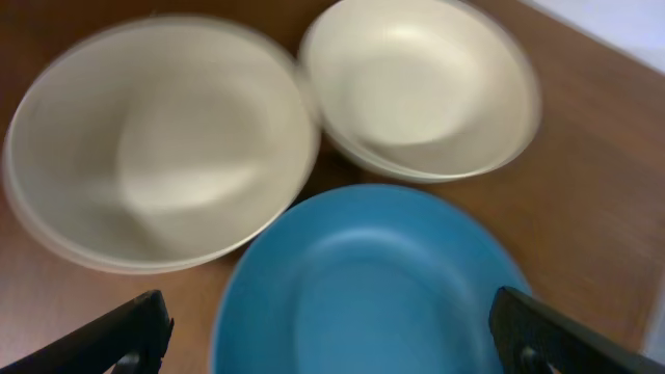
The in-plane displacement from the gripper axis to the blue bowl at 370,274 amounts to 2.8 cm to the right and 9.8 cm down.
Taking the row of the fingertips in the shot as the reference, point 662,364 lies below it.
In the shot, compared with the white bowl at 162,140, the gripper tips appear lower.
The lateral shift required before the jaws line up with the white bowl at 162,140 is 14.3 cm to the left.
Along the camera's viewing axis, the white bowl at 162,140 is 28.0 cm out.
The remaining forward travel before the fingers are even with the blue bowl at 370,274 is 12.8 cm.
